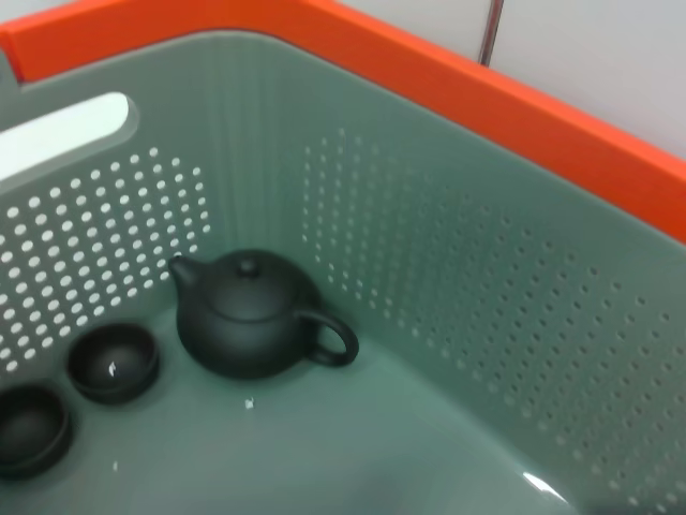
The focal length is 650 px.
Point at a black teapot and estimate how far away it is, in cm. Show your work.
Position in the image: (251, 317)
Edge pixels: (259, 251), (269, 374)
Apparent size = sqrt((269 - 259)^2 + (374 - 251)^2) = 123 px
Actual size: about 6.8 cm
Distance = focal length * actual size / apparent size = 650 * 6.8 / 123 = 35.9 cm
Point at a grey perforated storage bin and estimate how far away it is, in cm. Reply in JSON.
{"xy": [512, 305], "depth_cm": 29.6}
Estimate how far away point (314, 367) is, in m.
0.38
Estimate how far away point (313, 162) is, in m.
0.34
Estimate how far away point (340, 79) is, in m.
0.29
